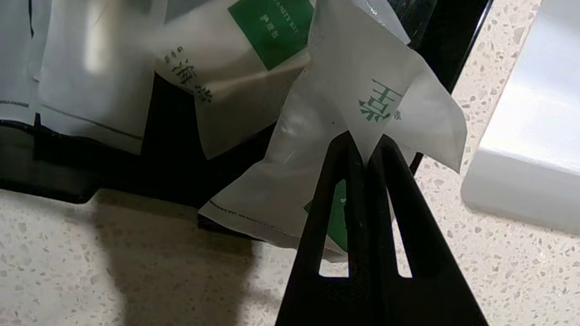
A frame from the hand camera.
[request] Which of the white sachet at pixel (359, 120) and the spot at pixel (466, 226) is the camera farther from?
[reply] the spot at pixel (466, 226)
